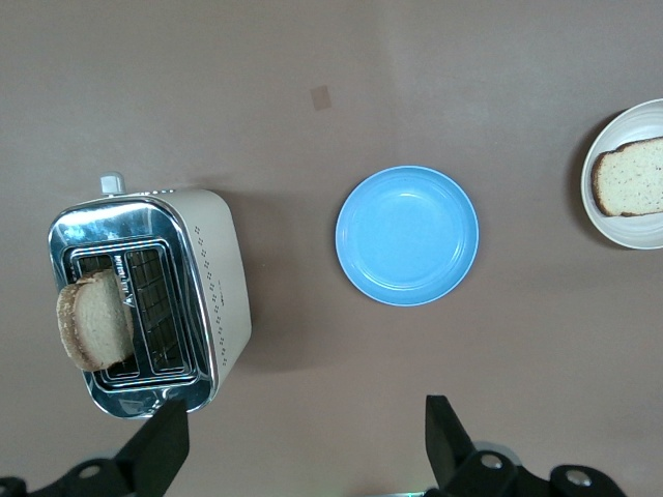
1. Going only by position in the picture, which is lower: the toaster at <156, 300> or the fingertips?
the fingertips
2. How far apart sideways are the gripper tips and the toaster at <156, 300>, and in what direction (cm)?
left: 19.5 centimetres
